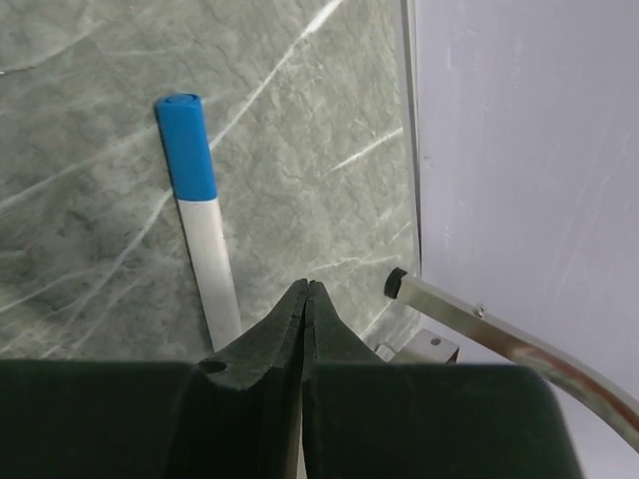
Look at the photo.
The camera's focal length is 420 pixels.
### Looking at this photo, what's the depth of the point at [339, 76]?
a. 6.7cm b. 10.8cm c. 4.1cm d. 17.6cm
d.

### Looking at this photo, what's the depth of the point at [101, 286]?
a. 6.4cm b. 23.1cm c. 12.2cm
c.

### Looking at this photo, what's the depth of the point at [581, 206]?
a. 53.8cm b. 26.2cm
b.

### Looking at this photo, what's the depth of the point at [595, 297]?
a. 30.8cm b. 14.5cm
a.

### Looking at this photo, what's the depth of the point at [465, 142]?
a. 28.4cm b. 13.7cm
a.

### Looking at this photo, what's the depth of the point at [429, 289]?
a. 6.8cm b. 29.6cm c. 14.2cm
b.

